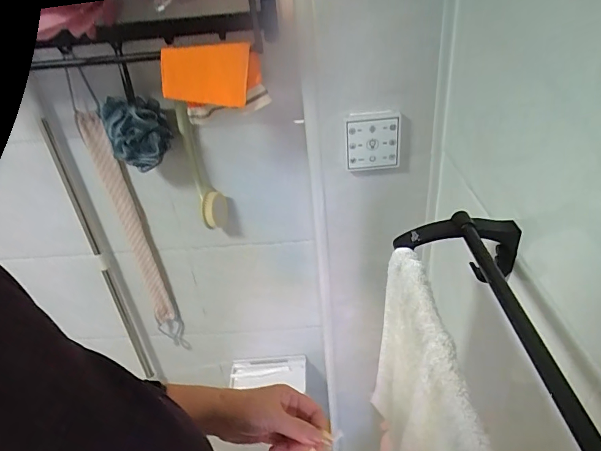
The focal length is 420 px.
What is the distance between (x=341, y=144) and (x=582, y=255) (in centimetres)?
34.4

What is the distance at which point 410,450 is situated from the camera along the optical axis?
1.368 feet

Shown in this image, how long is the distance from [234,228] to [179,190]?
153 millimetres

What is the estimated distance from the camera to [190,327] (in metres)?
1.15

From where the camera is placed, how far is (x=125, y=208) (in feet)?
3.08

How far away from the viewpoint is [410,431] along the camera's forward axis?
40.2 centimetres

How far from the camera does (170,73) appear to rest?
627 mm

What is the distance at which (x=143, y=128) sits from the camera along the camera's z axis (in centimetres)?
74.9

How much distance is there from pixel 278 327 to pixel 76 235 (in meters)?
0.56

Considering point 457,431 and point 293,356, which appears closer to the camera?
point 457,431

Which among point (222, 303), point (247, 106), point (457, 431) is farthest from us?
point (222, 303)

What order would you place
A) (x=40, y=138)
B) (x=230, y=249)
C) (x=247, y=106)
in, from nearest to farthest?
(x=247, y=106) < (x=40, y=138) < (x=230, y=249)

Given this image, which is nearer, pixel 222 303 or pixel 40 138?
pixel 40 138

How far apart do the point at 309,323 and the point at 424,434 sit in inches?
31.83

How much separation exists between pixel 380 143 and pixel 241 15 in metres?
0.30

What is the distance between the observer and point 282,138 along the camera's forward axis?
0.83 metres

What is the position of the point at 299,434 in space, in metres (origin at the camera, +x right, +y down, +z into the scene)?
(-0.001, 0.228, 0.461)

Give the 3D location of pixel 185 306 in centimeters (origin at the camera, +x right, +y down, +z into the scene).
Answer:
(-30.1, 21.1, 110.9)

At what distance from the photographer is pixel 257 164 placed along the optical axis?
2.932 feet

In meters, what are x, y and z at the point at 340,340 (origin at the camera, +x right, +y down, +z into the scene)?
(0.083, 0.237, 0.870)

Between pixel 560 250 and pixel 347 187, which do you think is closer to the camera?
pixel 560 250

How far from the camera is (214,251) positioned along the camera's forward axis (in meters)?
1.01

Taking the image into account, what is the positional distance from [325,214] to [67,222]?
23.75 inches
